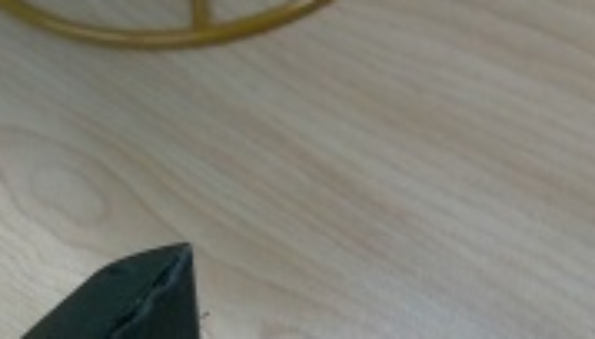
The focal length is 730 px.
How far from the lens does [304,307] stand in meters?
0.173

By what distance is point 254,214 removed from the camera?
0.616 ft

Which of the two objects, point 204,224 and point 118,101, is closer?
point 204,224

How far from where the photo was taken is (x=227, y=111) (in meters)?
0.205

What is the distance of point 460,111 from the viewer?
196mm

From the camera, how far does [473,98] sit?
198mm

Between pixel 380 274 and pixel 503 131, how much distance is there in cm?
5.3

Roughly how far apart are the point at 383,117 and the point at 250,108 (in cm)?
3.7

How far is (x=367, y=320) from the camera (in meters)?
0.169

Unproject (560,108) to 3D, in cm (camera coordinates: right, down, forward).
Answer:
(7.2, -1.7, 19.3)

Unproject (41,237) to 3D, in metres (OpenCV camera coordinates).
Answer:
(-0.063, 0.018, 0.192)

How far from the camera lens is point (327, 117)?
200 mm

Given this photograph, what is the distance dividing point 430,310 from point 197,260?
0.058 metres

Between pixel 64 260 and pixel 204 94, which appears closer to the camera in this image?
pixel 64 260

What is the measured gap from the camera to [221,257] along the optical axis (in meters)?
0.183

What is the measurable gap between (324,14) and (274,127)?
4.2 cm

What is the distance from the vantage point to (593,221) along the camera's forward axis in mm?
174

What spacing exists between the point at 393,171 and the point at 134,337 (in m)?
0.119

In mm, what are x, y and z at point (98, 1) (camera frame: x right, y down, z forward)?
(-58, -49, 232)

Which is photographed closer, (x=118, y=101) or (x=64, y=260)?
(x=64, y=260)

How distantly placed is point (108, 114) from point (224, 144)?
3.4 cm
